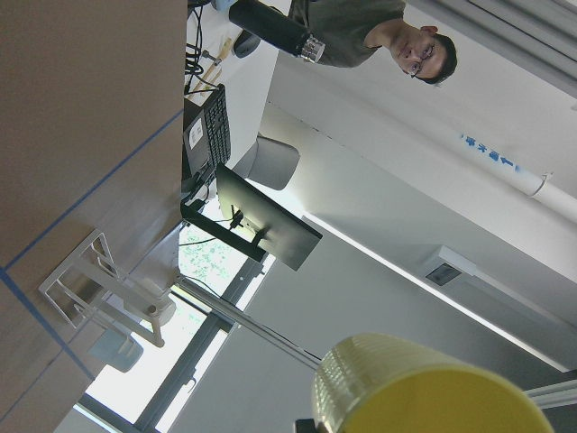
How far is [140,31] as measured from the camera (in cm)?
53.6

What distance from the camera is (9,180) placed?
473mm

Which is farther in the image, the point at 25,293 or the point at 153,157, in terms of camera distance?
the point at 153,157

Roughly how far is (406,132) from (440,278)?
3.165 feet

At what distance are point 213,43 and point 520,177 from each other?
203.9 cm

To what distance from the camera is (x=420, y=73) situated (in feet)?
5.383

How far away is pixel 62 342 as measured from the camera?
857 millimetres

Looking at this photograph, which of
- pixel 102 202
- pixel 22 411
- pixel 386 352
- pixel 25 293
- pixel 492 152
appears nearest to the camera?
pixel 386 352

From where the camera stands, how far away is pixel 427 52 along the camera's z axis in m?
1.598

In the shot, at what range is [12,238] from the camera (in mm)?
533

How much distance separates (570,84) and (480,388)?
37.1 centimetres

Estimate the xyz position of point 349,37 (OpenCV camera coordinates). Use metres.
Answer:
(0.241, -0.723, 1.670)

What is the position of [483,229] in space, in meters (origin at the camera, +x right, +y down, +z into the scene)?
(1.079, 0.059, 2.323)

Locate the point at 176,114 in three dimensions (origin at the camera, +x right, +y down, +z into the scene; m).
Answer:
(-0.204, -0.190, 0.758)

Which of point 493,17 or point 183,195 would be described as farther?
point 183,195

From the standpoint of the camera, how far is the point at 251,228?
1274 mm

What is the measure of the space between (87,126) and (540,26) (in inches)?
20.67

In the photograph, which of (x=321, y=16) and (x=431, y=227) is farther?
(x=431, y=227)

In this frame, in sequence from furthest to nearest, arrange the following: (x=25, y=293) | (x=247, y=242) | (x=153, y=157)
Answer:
(x=247, y=242)
(x=153, y=157)
(x=25, y=293)

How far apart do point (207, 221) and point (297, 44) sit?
0.569 m

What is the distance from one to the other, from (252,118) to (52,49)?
1195 mm

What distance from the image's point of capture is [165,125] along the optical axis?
0.743 metres

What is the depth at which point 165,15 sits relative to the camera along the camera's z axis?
1.860 feet
